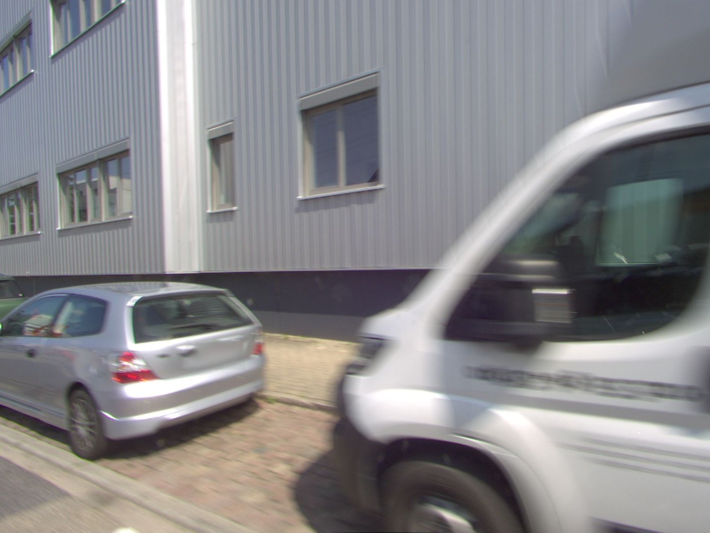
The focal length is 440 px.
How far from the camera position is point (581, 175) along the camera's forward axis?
1582mm

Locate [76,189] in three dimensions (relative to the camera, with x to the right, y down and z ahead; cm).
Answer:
(-792, -210, 1307)

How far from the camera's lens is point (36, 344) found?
14.6 ft

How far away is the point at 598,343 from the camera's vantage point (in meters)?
3.12

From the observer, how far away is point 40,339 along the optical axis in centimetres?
438

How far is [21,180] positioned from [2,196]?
2.48 meters

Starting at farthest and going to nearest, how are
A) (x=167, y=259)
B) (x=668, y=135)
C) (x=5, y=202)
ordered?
(x=5, y=202), (x=167, y=259), (x=668, y=135)

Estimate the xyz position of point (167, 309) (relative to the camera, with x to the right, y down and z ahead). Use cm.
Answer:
(-218, 49, 524)

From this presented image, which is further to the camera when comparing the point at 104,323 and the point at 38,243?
the point at 38,243

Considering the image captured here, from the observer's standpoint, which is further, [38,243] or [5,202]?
[5,202]

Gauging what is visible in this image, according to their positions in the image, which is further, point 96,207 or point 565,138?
point 96,207

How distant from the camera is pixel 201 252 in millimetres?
10319

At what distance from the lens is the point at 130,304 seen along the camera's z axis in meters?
3.95

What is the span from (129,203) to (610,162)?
1307 cm

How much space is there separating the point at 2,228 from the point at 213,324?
58.4 ft

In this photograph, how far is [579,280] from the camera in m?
1.53

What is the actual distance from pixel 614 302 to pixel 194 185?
30.8 feet

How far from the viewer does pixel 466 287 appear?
1841 millimetres

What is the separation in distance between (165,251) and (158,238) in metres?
0.46

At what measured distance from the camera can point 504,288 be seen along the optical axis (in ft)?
5.12

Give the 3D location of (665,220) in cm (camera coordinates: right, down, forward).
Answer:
(101, -14, 135)

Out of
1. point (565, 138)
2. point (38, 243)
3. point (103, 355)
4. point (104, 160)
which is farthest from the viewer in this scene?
point (38, 243)

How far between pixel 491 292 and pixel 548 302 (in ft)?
0.84
